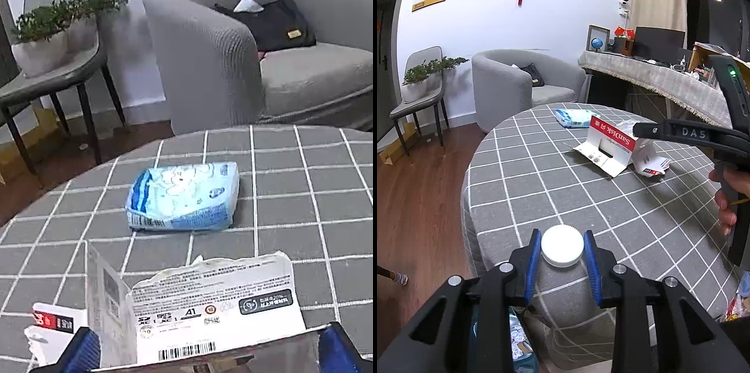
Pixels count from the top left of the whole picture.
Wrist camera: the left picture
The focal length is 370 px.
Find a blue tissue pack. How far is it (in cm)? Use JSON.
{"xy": [186, 189], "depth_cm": 24.8}
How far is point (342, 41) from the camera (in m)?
1.057
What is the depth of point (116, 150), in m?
1.527
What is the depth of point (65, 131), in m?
1.664
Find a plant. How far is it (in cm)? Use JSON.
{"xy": [44, 24], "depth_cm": 102.0}
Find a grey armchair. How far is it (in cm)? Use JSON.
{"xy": [270, 54], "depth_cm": 104.9}
